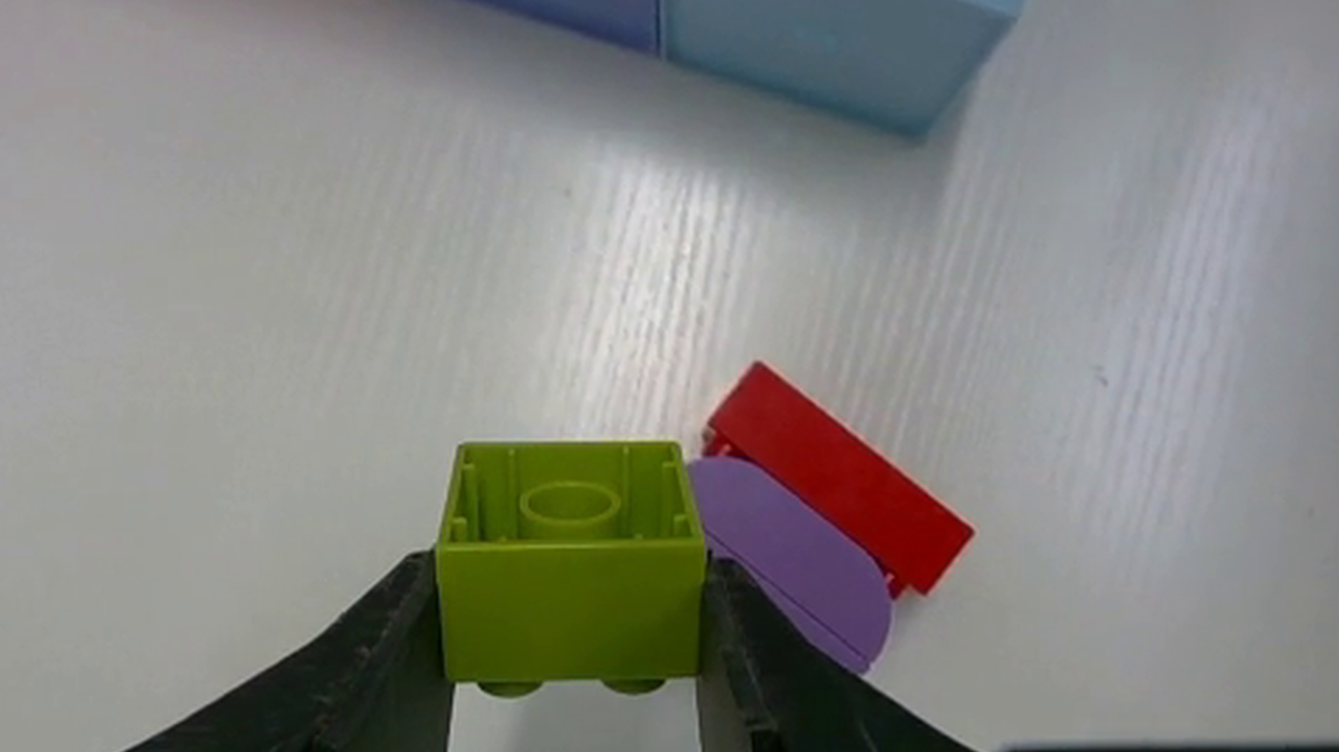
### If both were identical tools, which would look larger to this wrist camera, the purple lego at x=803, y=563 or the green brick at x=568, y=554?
the green brick

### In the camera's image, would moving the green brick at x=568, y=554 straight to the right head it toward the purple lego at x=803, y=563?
yes

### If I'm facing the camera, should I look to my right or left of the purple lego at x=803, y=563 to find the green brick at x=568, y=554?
right

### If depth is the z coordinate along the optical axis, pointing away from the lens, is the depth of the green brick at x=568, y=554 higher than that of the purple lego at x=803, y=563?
no

